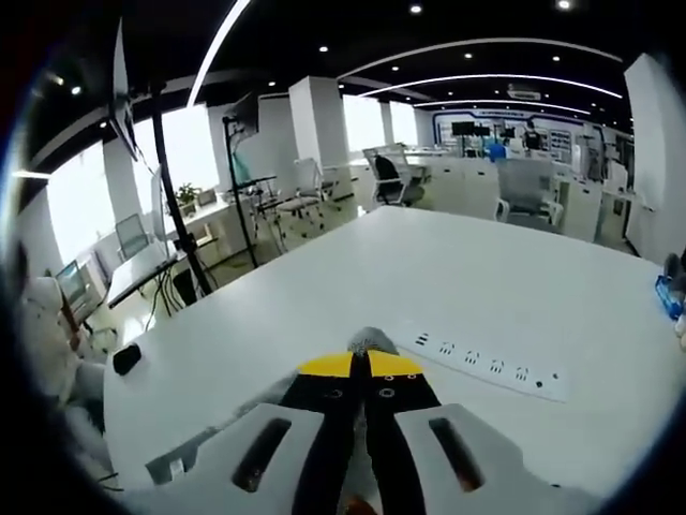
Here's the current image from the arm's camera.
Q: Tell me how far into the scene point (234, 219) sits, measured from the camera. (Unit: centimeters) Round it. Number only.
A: 264
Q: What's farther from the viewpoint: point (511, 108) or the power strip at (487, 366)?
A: point (511, 108)
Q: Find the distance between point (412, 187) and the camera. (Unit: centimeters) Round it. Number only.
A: 234
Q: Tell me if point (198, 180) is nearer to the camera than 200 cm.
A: No.
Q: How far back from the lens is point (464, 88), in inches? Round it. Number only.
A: 174
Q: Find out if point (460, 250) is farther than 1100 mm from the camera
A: No.
